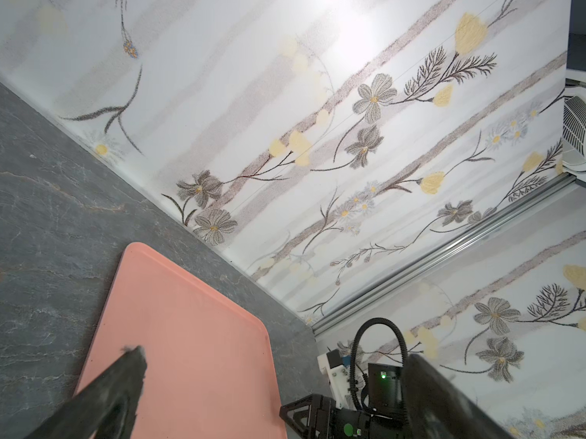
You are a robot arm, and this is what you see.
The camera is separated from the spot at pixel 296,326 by 85 cm.
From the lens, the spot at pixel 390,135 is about 66 cm away.
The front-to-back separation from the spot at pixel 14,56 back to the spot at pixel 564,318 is 34 cm.
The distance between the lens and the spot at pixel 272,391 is 53 cm.
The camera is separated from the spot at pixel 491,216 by 92 cm.
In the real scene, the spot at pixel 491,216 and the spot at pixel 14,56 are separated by 125 cm, point to point.
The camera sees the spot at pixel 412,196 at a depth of 80 cm.
